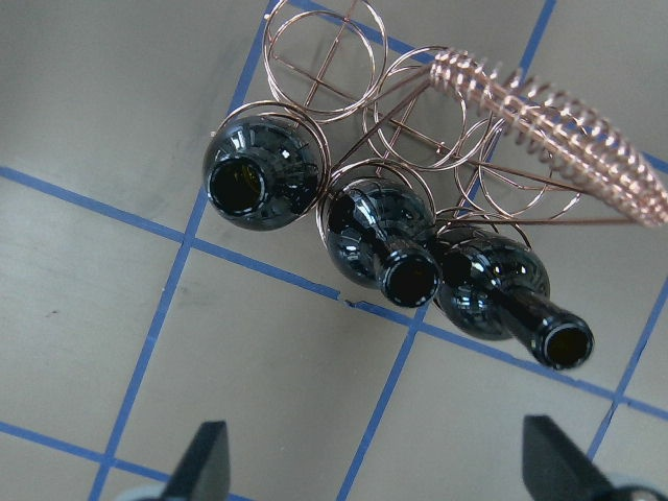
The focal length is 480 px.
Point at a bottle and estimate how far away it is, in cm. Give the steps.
Pixel: (493, 294)
Endpoints: (492, 339), (528, 250)
Apparent size = √((528 - 492)² + (339 - 250)²) = 96 px
Actual size ≈ 6.2 cm
Depth = focal length · actual size / apparent size = 480 · 6.2 / 96 = 31.0 cm
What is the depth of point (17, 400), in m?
0.465
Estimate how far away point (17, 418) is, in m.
0.468
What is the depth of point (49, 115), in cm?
43.0
